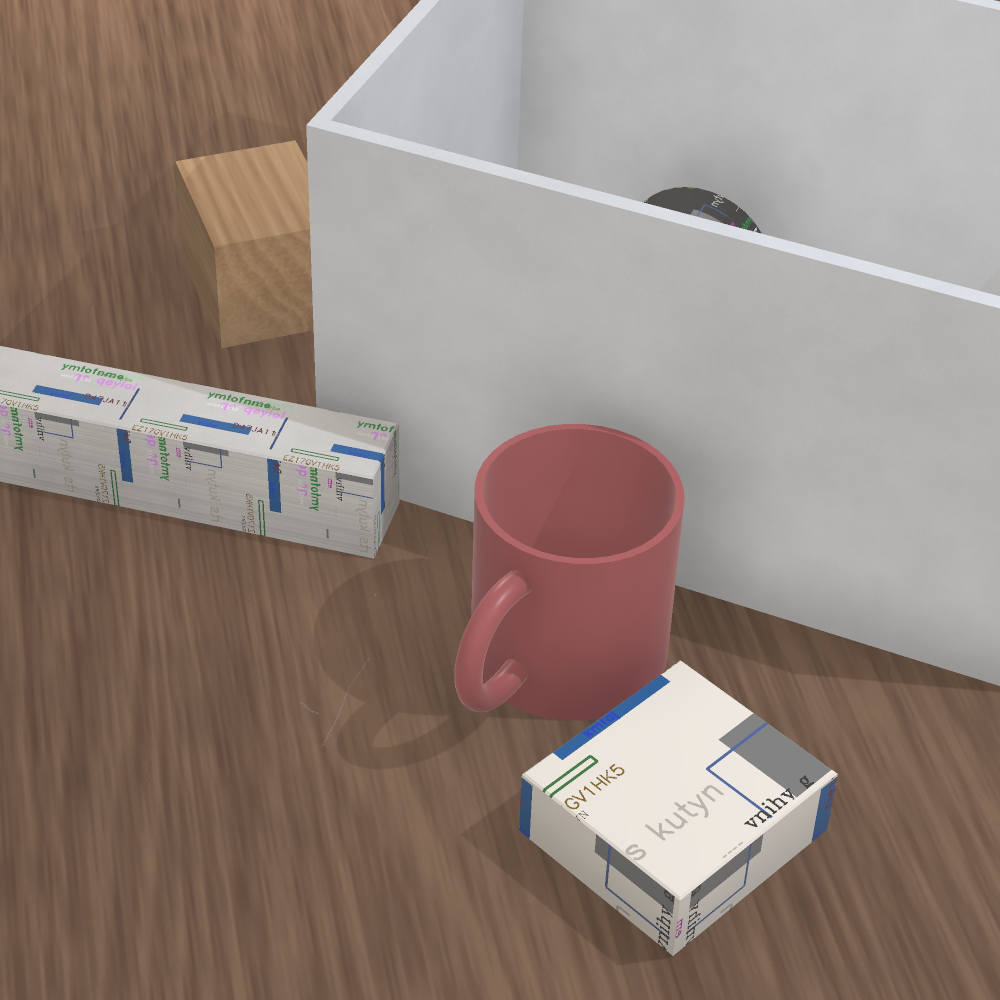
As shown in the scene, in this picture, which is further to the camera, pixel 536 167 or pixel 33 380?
pixel 536 167

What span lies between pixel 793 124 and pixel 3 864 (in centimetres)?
45.5

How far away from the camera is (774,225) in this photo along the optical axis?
1.019m

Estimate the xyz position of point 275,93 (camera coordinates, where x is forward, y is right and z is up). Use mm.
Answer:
(1166, -114, 207)

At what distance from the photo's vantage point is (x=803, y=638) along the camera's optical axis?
0.886m

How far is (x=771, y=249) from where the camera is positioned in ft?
2.581

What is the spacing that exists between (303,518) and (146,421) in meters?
0.073

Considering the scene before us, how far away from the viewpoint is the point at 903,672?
2.866 feet

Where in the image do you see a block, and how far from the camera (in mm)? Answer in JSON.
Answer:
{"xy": [249, 240], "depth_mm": 977}

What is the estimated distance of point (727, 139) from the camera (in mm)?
1000

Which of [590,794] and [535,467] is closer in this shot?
[590,794]

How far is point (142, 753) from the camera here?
83.3 cm

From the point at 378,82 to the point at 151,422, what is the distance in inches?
6.34

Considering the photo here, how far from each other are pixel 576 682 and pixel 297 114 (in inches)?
16.89

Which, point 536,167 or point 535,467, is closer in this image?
point 535,467

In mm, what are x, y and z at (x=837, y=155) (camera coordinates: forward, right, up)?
(983, 145, 148)

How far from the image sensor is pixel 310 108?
1.156 m

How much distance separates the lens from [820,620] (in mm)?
886

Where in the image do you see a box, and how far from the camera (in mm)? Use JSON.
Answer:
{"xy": [676, 805], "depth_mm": 780}
